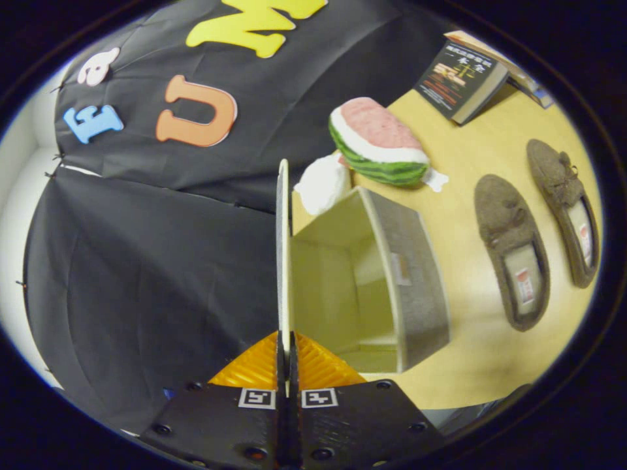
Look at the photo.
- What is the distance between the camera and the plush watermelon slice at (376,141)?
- 0.332 m
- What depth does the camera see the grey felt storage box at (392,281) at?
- 0.196 m
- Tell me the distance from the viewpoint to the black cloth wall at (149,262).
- 0.734 m
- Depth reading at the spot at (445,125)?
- 0.323 m
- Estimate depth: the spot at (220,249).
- 0.918 m
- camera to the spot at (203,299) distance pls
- 0.838 m
